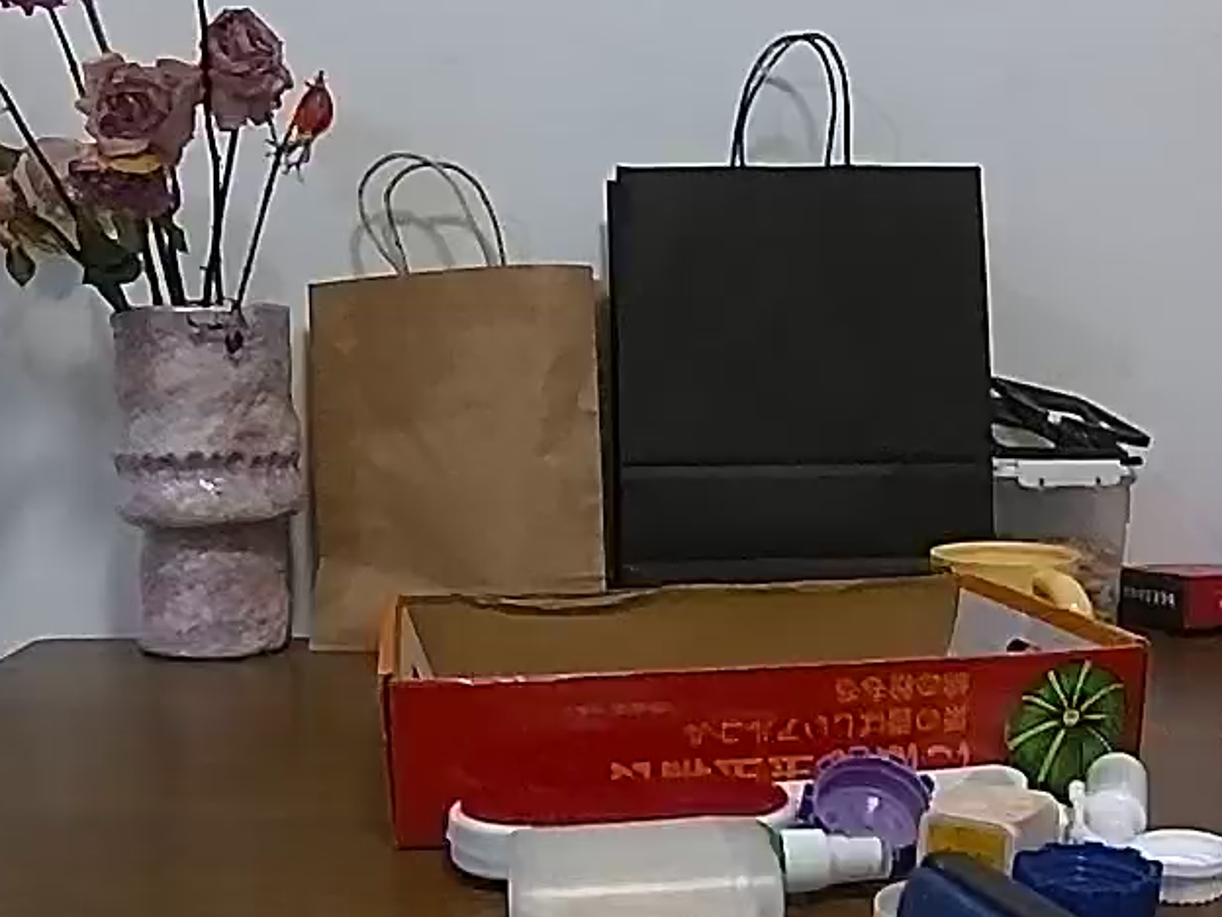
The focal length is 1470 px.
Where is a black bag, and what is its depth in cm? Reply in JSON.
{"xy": [796, 326], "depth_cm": 94.8}
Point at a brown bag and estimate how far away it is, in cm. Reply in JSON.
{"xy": [459, 477], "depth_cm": 101.7}
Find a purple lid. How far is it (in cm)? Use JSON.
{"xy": [860, 794], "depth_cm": 53.8}
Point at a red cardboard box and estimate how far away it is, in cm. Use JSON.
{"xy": [664, 698], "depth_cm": 57.6}
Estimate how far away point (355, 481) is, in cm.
104.0
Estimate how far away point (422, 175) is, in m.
1.07
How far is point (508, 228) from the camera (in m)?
1.07
